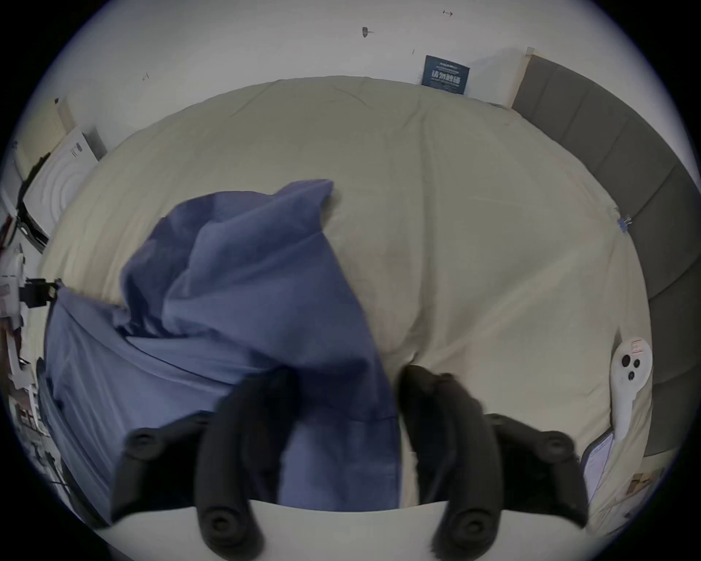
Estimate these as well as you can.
i need the depth for point (276, 179)
In mm, please.
164 millimetres.

Distance from camera: which is greater, point (486, 321) or point (431, 185)?
Point (431, 185).

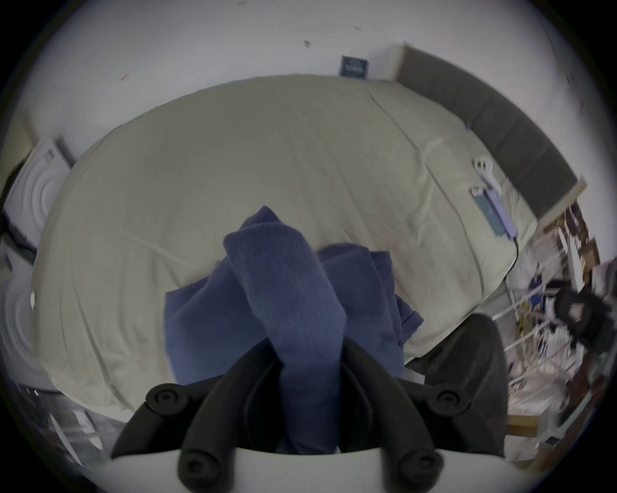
i need the depth for point (277, 208)
In mm, please.
244 millimetres.

Distance from camera: which is greater, point (431, 282) or point (368, 311)?
Point (431, 282).

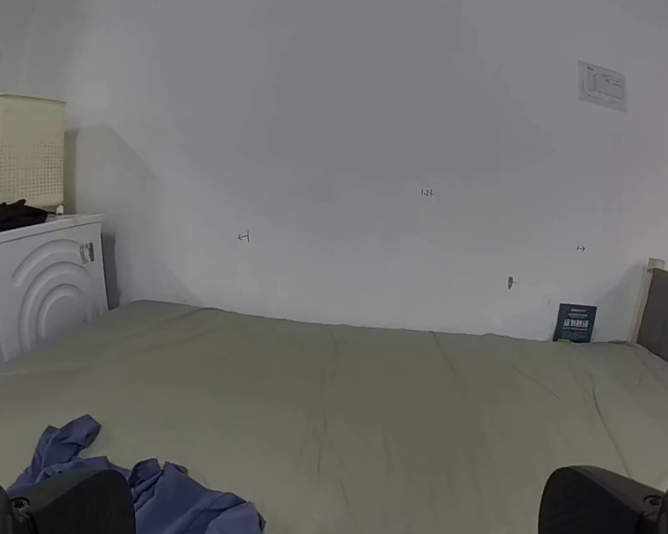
i need the depth for point (465, 112)
In mm, please.
1120 millimetres.

Distance from camera: which is greater, point (397, 9) or point (554, 464)?
Point (397, 9).

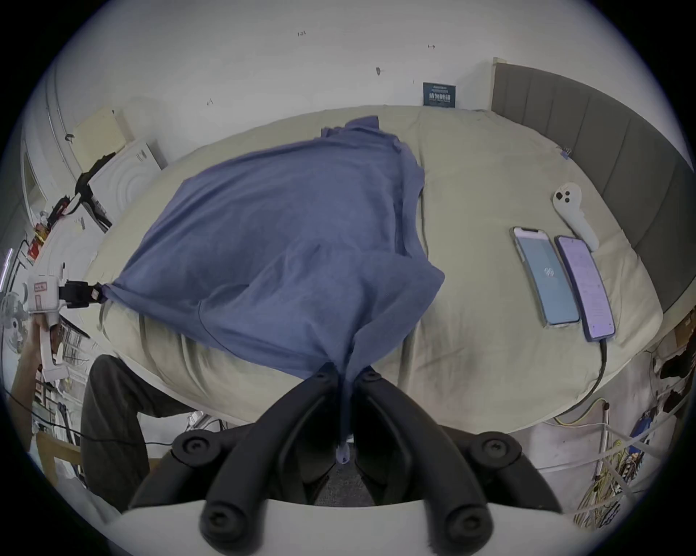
i need the depth for point (517, 292)
In mm, please.
175 millimetres.

Distance from camera: which is greater, point (492, 320) or point (399, 107)?
Point (399, 107).

